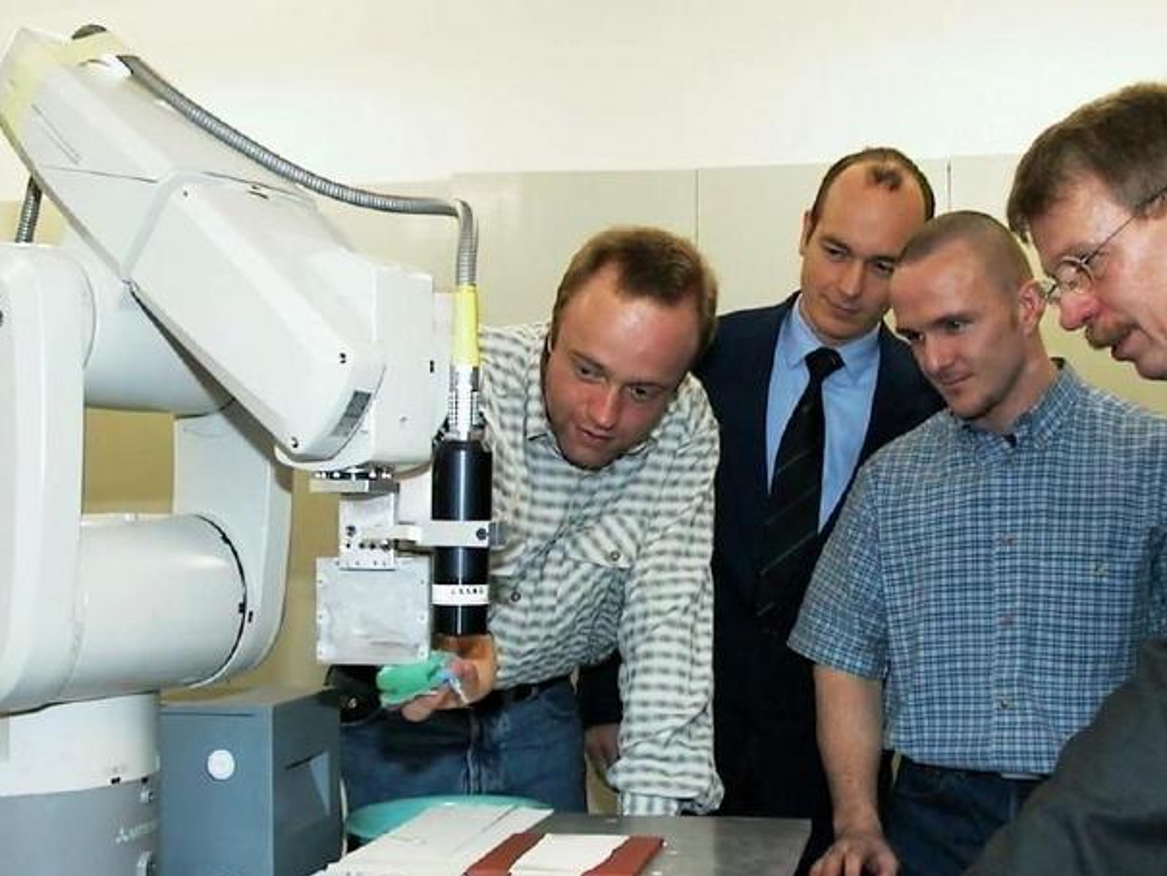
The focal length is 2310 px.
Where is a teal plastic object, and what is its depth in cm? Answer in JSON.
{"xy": [419, 805], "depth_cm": 270.6}
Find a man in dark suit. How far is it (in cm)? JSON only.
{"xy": [749, 467], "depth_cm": 360.2}
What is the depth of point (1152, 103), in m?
2.390
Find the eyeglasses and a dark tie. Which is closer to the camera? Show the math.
Eyeglasses: at (1083, 265), depth ≈ 240.9 cm
Dark tie: at (795, 498), depth ≈ 356.0 cm
Compare the depths: 240.9 < 356.0
Closer: eyeglasses
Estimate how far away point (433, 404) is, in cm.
229.1
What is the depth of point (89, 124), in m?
2.344
